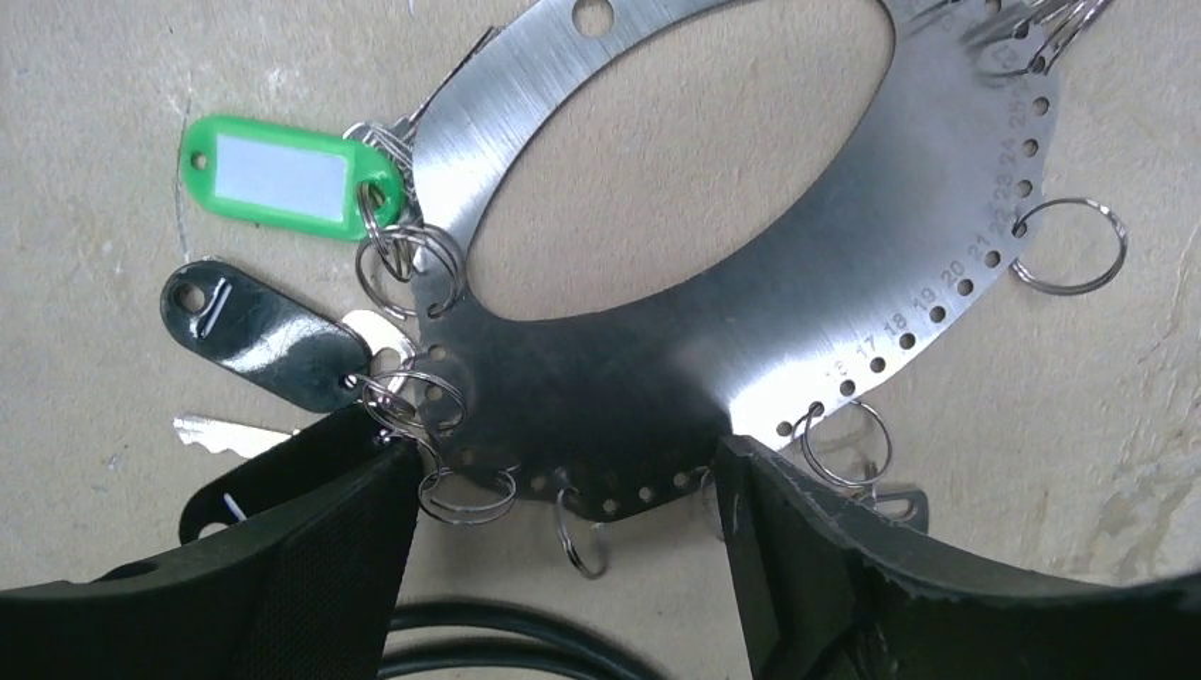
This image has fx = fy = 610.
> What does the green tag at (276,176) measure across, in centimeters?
2.1
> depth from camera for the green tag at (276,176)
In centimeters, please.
12.9
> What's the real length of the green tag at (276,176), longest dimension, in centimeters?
4.6
